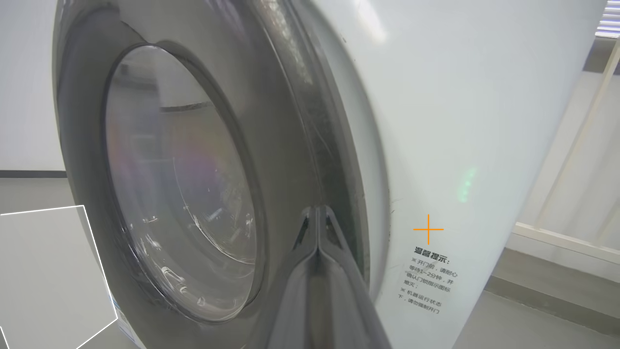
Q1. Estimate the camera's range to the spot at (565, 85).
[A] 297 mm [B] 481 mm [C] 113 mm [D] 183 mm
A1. C

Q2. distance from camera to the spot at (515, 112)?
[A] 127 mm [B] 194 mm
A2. A

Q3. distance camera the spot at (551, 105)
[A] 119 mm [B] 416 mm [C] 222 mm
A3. A

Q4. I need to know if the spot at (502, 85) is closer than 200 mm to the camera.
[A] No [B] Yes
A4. B

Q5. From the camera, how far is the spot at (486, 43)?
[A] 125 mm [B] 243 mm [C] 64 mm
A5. A

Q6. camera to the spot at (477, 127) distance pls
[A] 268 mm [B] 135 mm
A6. B

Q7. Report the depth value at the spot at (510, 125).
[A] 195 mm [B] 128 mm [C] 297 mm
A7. B

